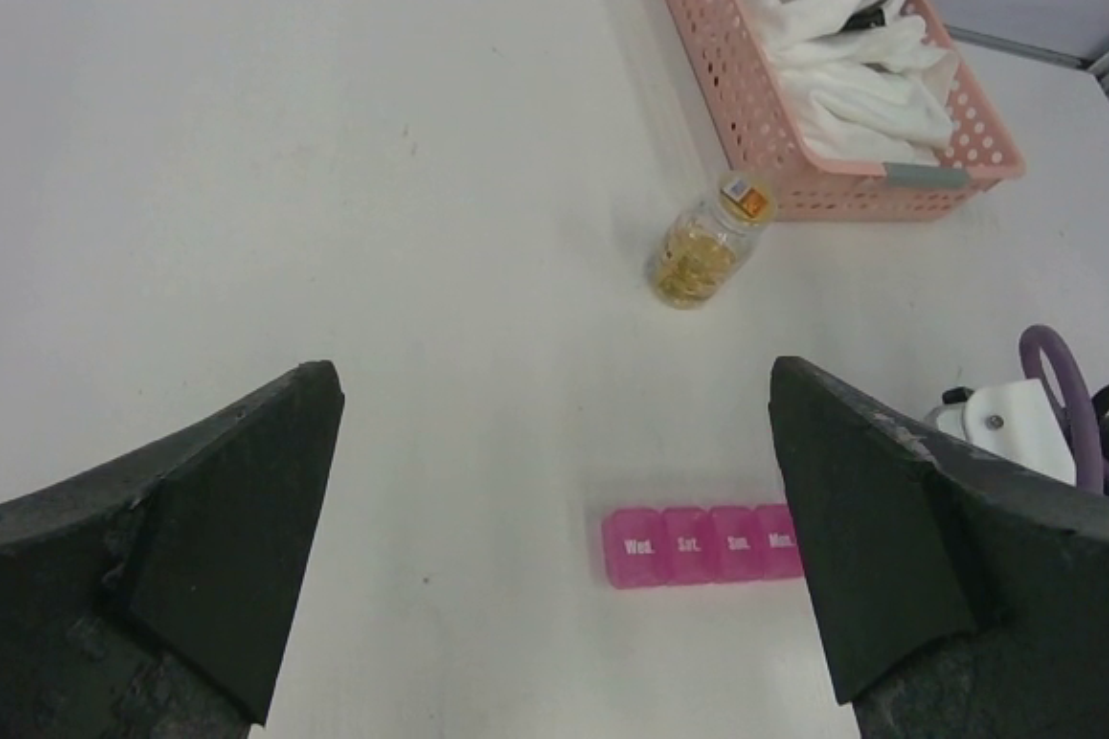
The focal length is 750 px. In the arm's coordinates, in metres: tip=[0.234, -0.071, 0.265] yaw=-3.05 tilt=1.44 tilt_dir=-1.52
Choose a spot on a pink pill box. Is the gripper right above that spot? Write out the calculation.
Pink pill box: at (680, 546)
Spot straight below the gripper: (396, 590)
Error right in the picture ~ 0.141 m
Error up in the picture ~ 0.023 m
Picture right, in the arm's axes = (cos(yaw), sin(yaw)) = (cos(-3.05), sin(-3.05)) = (-0.996, -0.091)
Picture up, in the arm's axes = (-sin(yaw), cos(yaw)) = (0.091, -0.996)
Move = error right * picture right + error up * picture up = 0.141 * (-0.996, -0.091) + 0.023 * (0.091, -0.996) = (-0.138, -0.036) m
New position = tip + move = (0.234, -0.071) + (-0.138, -0.036) = (0.096, -0.107) m
Distance to move = sqrt((-0.138)**2 + (-0.036)**2) = 0.143 m
Lined up (within 0.02 m)? 0.143 >= 0.02, so no
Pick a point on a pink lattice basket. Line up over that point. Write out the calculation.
Pink lattice basket: at (816, 188)
Spot straight below the gripper: (396, 590)
Error right in the picture ~ 0.256 m
Error up in the picture ~ 0.266 m
Picture right, in the arm's axes = (cos(yaw), sin(yaw)) = (cos(-3.05), sin(-3.05)) = (-0.996, -0.091)
Picture up, in the arm's axes = (-sin(yaw), cos(yaw)) = (0.091, -0.996)
Move = error right * picture right + error up * picture up = 0.256 * (-0.996, -0.091) + 0.266 * (0.091, -0.996) = (-0.231, -0.288) m
New position = tip + move = (0.234, -0.071) + (-0.231, -0.288) = (0.003, -0.359) m
Distance to move = sqrt((-0.231)**2 + (-0.288)**2) = 0.369 m
Lined up already (within 0.02 m)? 0.369 >= 0.02, so no
